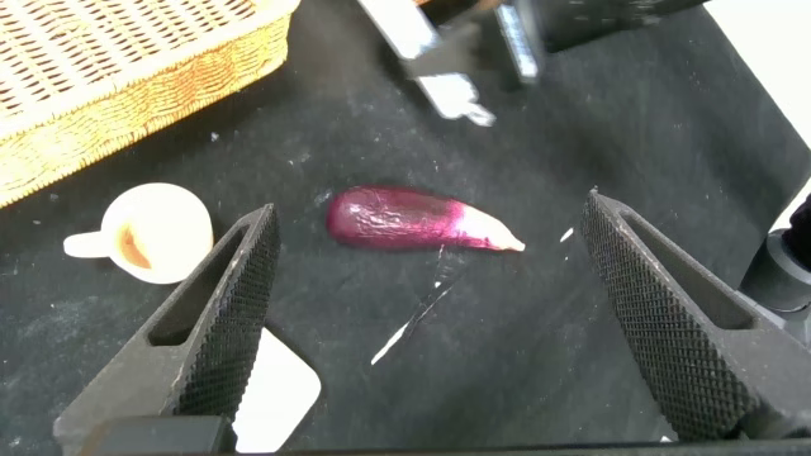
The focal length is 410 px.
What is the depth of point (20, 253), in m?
0.235
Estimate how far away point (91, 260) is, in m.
0.247
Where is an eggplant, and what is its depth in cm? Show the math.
Position in the image: (418, 218)
Opposite edges: (425, 247), (427, 193)
Size in the image = √((427 - 425)² + (247 - 193)²) = 54 px
True size ≈ 4.0 cm
Distance = focal length × true size / size in the image = 410 × 4.0 / 54 = 30.4 cm
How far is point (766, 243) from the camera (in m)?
0.492
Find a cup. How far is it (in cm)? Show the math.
Position in the image: (150, 231)
Opposite edges: (128, 273), (159, 183)
Size in the image = √((159 - 128)² + (273 - 183)²) = 95 px
True size ≈ 5.4 cm
Distance = focal length × true size / size in the image = 410 × 5.4 / 95 = 23.3 cm
